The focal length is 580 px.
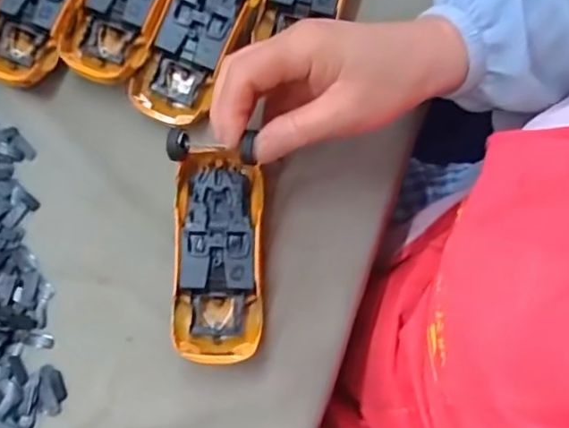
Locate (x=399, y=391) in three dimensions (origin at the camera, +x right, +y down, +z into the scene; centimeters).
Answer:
(8.0, 12.6, 41.6)

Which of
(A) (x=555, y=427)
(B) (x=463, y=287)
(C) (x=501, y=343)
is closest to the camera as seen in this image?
(A) (x=555, y=427)

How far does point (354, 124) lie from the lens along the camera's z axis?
0.327 metres

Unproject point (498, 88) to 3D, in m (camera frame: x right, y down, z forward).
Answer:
(0.118, -0.069, 0.349)

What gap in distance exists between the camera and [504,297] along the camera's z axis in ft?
0.878

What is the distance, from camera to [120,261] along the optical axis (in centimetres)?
36.8

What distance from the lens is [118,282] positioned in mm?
363

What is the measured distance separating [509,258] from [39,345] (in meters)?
0.273

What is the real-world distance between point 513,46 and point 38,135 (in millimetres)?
293

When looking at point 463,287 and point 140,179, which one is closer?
point 463,287

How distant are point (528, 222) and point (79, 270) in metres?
0.257

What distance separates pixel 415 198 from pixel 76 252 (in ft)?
0.944

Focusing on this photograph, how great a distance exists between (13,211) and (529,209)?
30.3 cm

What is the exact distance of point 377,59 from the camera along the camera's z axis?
321mm

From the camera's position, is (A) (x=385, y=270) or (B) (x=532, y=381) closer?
(B) (x=532, y=381)

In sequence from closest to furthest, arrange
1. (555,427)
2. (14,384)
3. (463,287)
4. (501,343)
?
(555,427)
(501,343)
(463,287)
(14,384)

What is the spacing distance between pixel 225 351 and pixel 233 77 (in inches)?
6.15

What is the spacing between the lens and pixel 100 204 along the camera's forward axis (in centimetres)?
37.5

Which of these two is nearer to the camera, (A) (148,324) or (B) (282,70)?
(B) (282,70)

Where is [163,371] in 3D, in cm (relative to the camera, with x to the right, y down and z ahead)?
(-7.5, 9.7, 35.0)

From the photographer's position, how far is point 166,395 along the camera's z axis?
346 mm

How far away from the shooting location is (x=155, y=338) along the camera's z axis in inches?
13.97

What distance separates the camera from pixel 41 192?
0.379 metres
